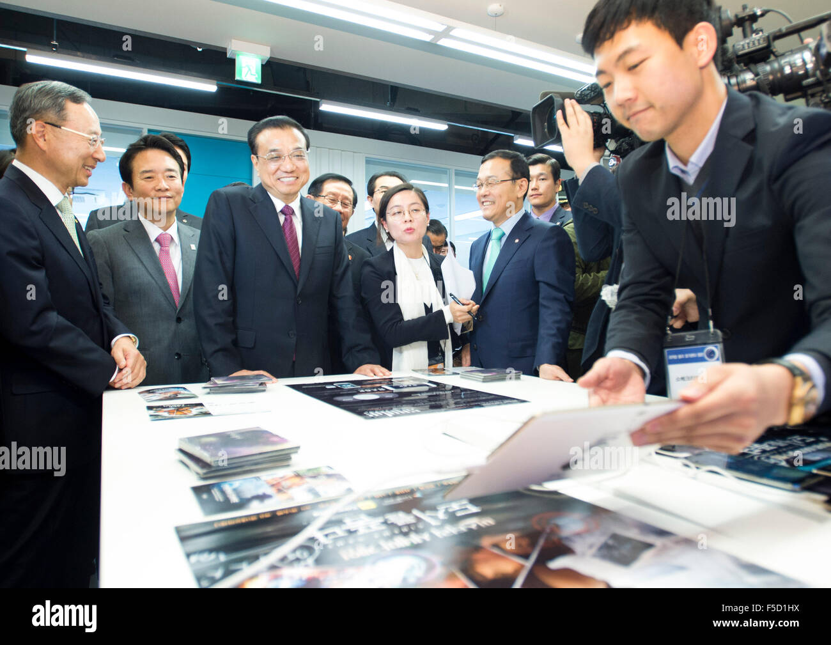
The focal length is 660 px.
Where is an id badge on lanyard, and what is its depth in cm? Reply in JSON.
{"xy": [692, 344], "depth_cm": 115.5}
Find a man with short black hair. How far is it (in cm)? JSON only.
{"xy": [276, 271], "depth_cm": 203.6}
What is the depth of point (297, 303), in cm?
204.7
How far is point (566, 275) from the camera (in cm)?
211.5
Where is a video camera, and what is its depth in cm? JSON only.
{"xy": [597, 115], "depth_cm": 171.9}
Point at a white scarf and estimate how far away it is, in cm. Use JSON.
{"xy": [415, 309], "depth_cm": 229.9}
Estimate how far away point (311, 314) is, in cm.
208.2
